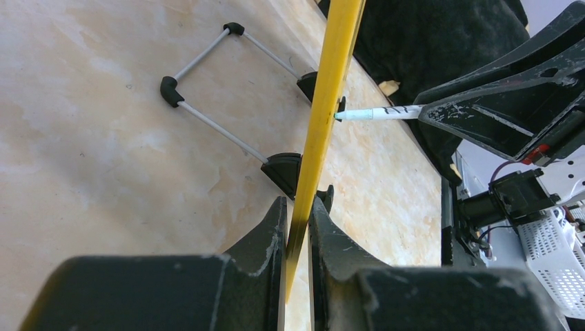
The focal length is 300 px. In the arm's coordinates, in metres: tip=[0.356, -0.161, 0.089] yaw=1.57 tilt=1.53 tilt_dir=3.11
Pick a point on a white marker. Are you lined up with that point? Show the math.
White marker: pixel (401, 112)
Spot straight below the gripper: (220, 252)
Offset right in the image ≈ 0.076 m
Offset up in the image ≈ 0.093 m
Image right, in the arm's axes = (cos(yaw), sin(yaw)) = (cos(1.57), sin(1.57)) = (0.001, 1.000)
Image up, in the arm's axes = (-sin(yaw), cos(yaw)) = (-1.000, 0.001)
Move = offset right × image right + offset up × image up = 0.076 × (0.001, 1.000) + 0.093 × (-1.000, 0.001) = (-0.093, 0.076) m
Target = tip + move = (0.356, -0.161) + (-0.093, 0.076) = (0.263, -0.085) m
Distance to move = √((-0.093)² + 0.076²) = 0.120 m
Lined up (within 0.02 m)? 0.120 ≥ 0.02, so no
